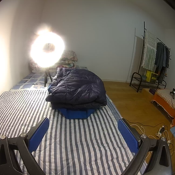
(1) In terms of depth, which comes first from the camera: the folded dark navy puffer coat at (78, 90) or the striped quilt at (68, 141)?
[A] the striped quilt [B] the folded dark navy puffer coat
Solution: [A] the striped quilt
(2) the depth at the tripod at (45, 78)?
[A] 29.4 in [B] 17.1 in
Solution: [A] 29.4 in
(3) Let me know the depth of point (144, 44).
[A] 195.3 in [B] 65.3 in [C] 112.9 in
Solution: [B] 65.3 in
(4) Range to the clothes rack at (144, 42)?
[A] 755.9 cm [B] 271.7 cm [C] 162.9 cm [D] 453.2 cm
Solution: [C] 162.9 cm
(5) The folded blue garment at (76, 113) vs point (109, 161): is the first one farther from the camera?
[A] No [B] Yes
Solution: [B] Yes
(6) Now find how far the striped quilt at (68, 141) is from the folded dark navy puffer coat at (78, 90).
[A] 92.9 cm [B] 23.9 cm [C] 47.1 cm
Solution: [B] 23.9 cm
